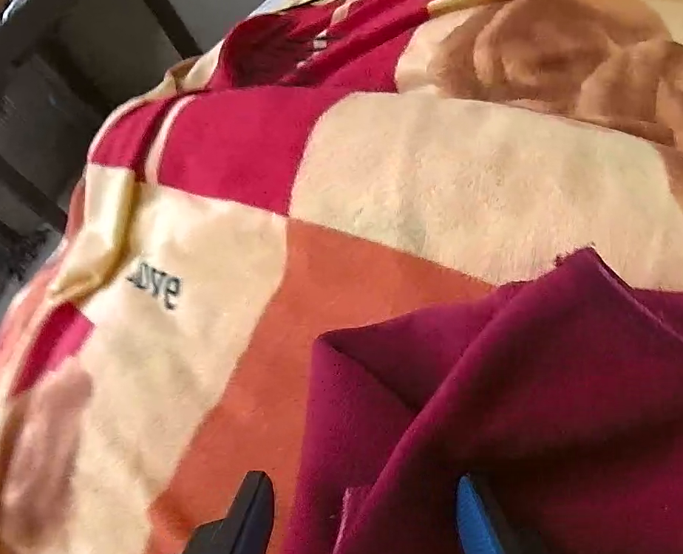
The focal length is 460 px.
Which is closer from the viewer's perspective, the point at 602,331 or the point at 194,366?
the point at 602,331

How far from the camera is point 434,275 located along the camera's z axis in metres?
0.155

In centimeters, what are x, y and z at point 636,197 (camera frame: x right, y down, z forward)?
(9.5, -3.1, 12.6)

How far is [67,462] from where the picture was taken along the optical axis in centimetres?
18.6

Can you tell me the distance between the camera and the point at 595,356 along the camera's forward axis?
0.328ft

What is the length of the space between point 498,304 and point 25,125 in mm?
2225

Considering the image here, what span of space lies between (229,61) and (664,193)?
0.319m

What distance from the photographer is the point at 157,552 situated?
0.510 feet

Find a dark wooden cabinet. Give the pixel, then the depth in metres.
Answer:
(43, 89), 1.659 metres

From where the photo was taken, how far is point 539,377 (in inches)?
4.10

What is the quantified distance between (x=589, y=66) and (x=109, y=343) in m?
0.277

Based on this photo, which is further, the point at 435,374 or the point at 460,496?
the point at 435,374

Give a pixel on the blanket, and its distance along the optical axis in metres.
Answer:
(427, 199), 0.158 metres

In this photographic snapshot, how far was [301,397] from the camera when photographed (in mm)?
167

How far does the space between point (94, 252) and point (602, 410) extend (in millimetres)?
289

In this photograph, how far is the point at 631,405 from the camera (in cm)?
9.3

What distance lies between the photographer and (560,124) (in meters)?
0.151

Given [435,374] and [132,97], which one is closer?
[435,374]

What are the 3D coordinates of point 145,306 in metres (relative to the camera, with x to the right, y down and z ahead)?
(-0.102, 0.012, 0.221)
